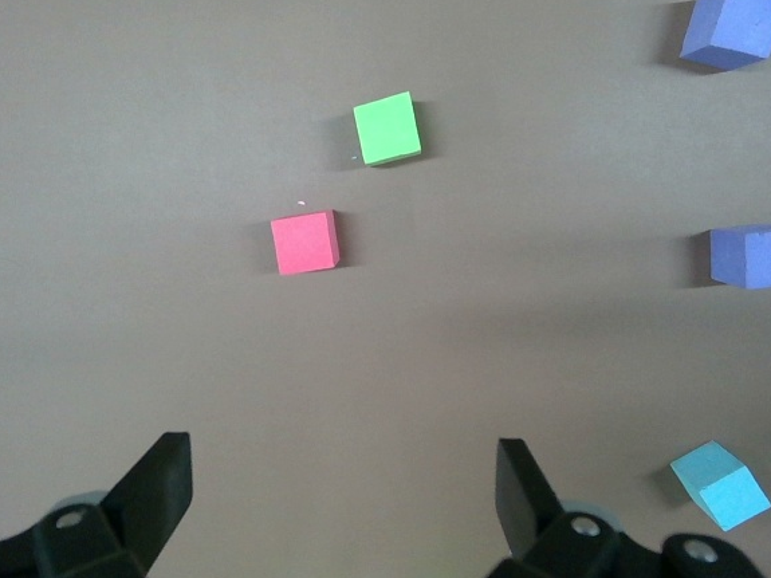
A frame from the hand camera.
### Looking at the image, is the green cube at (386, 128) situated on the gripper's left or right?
Right.

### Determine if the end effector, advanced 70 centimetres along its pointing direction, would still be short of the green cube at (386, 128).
No.

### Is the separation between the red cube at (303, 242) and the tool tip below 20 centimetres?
No.

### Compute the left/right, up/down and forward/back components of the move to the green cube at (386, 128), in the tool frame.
2.0 centimetres to the right, then 17.3 centimetres up, then 39.4 centimetres forward.

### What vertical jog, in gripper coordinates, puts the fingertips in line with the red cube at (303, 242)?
5.4 centimetres up.

